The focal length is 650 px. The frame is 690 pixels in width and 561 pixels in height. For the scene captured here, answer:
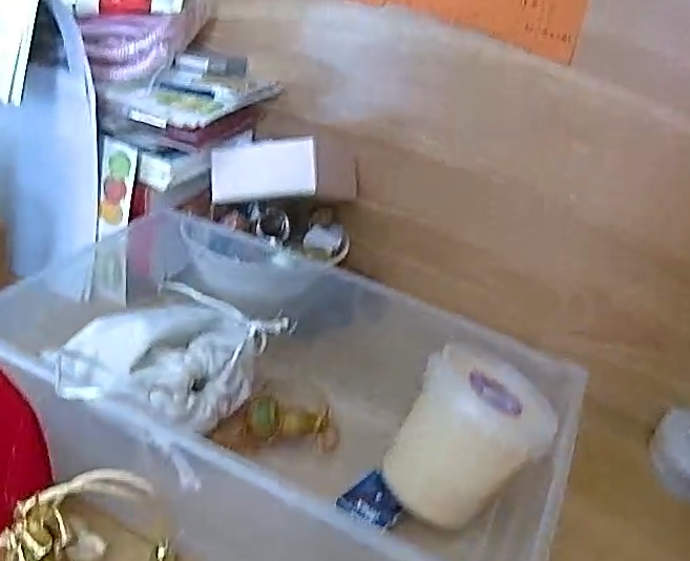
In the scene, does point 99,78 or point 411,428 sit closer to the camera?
point 411,428

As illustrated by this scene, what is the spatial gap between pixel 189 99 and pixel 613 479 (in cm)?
34.2

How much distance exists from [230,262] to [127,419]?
0.17m

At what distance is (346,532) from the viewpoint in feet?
0.64

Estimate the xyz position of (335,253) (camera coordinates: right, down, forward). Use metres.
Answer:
(-0.006, -0.017, 0.414)

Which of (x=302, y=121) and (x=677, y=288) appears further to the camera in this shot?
(x=302, y=121)

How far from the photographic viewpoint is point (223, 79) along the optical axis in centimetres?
40.3

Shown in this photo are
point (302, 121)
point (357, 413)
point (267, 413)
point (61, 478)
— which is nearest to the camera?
point (61, 478)

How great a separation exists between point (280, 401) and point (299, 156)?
0.471ft

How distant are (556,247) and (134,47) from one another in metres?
0.29

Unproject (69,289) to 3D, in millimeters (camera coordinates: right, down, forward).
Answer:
(-137, 0, 308)

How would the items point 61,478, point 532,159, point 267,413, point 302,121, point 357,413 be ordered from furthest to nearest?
1. point 302,121
2. point 532,159
3. point 357,413
4. point 267,413
5. point 61,478

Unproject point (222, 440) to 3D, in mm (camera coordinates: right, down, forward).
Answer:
(-61, 78, 309)

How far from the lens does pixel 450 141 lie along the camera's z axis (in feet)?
1.35

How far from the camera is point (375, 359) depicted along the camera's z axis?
349mm

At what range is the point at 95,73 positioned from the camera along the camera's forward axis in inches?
14.69

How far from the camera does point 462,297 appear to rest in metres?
0.44

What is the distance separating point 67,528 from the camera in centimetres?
21.7

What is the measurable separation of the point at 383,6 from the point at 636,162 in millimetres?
180

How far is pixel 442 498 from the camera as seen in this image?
0.27 meters

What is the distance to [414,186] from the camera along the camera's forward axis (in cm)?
43.1

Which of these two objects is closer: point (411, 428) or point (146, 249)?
point (411, 428)

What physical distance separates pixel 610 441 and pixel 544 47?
0.826ft
